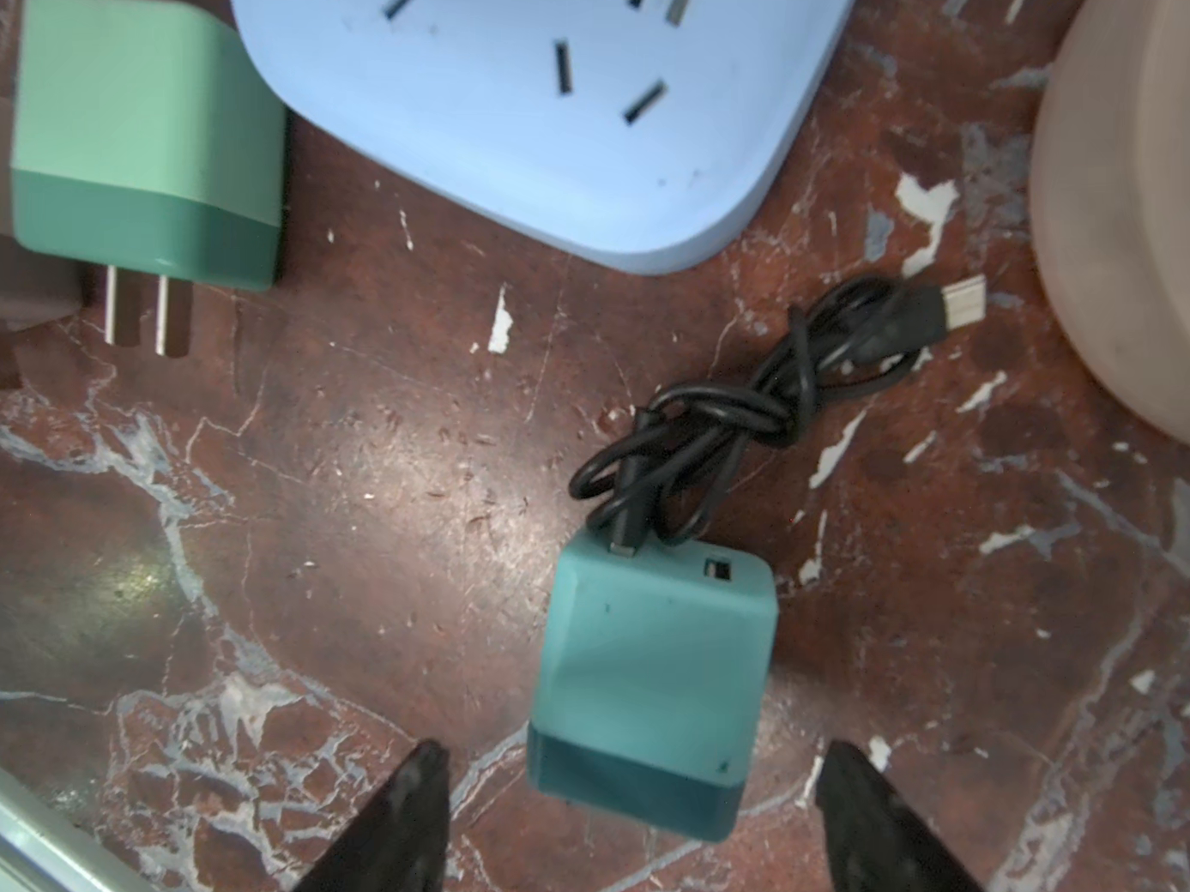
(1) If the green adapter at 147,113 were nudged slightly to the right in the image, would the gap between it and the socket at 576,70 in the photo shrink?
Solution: yes
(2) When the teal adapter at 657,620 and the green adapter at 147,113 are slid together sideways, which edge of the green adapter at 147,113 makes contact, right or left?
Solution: right
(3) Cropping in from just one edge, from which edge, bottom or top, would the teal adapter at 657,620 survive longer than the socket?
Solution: top
